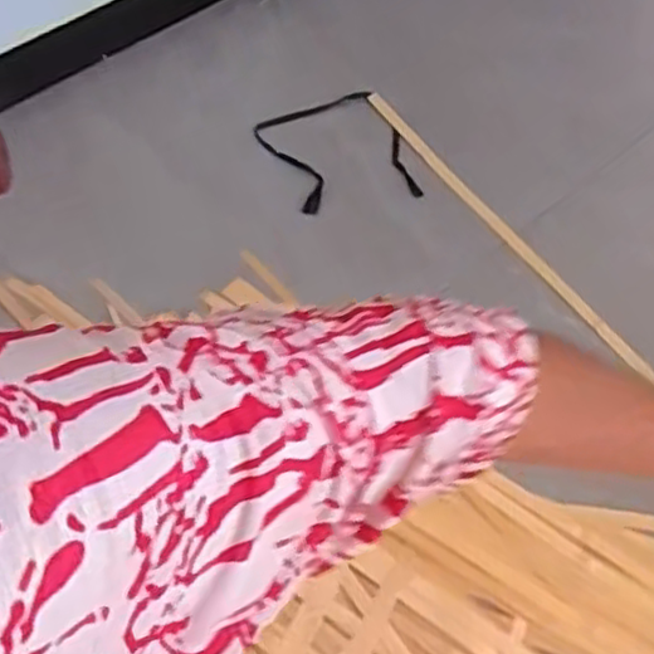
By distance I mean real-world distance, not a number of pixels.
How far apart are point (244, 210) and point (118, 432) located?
1057 mm

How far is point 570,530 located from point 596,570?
0.045 metres

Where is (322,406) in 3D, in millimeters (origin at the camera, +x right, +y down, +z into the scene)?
(-1, 26, 278)

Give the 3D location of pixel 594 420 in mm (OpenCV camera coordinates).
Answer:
(128, 44, 393)

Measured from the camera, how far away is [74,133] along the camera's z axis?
132.7 cm

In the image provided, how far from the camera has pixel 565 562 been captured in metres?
0.849

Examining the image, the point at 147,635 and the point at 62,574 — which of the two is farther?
the point at 147,635

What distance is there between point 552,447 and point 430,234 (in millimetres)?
786

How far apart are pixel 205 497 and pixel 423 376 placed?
0.388ft

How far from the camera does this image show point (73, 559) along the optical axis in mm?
180

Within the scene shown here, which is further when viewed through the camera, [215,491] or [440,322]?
[440,322]

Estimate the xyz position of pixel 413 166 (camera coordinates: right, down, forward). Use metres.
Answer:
(0.133, -0.247, 1.233)

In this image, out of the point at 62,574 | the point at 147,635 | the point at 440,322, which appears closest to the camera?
the point at 62,574

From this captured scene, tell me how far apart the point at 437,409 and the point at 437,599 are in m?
0.538

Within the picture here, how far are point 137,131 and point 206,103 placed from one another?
125 mm

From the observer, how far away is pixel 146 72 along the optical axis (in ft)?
4.459

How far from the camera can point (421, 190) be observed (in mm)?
1205

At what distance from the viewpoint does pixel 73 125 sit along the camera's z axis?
135.2 cm

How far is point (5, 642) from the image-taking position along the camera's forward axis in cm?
16.3

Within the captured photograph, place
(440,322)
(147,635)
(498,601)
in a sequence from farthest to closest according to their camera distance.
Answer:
(498,601) → (440,322) → (147,635)

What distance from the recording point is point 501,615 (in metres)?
0.819

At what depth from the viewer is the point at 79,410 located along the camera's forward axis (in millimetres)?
192

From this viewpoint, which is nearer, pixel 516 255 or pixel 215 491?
pixel 215 491
